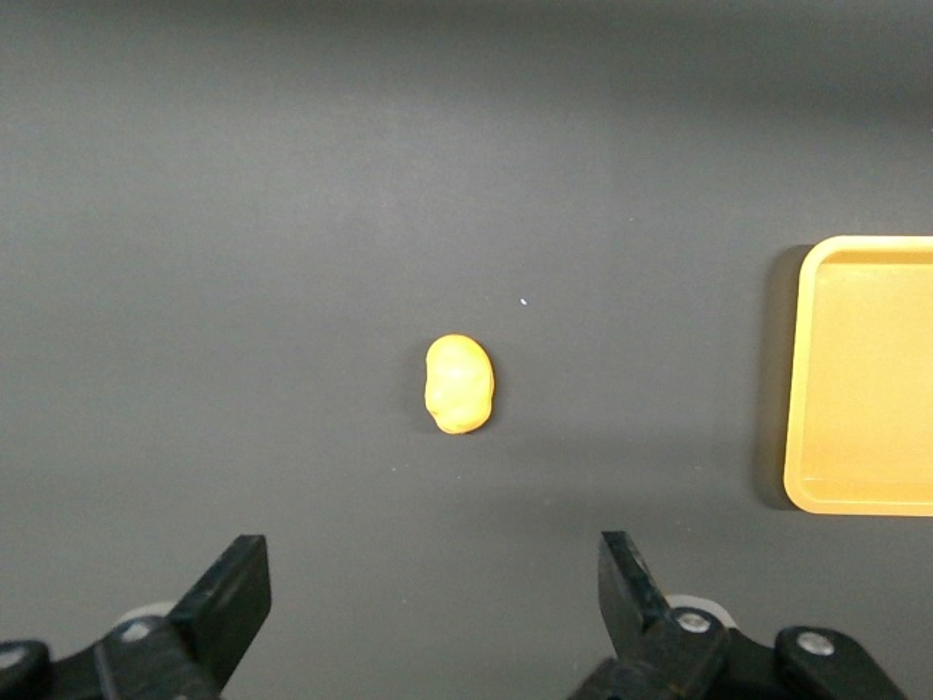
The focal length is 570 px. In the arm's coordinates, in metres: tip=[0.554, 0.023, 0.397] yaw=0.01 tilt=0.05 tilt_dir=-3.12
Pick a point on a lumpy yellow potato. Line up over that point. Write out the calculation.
Lumpy yellow potato: at (458, 385)
Where the gripper would land: (478, 390)
Error right in the image ≈ -0.018 m
Error up in the image ≈ 0.005 m
Image right, in the arm's axes = (cos(yaw), sin(yaw)) = (cos(0.01), sin(0.01)) = (1.000, 0.010)
Image up, in the arm's axes = (-sin(yaw), cos(yaw)) = (-0.010, 1.000)
Move = error right · image right + error up · image up = -0.018 · (1.000, 0.010) + 0.005 · (-0.010, 1.000) = (-0.018, 0.005) m
New position = tip + move = (0.554, 0.023) + (-0.018, 0.005) = (0.536, 0.028) m
Distance to move = √((-0.018)² + 0.005²) = 0.019 m
Lined up to begin with (within 0.02 m)? 0.019 < 0.02, so yes
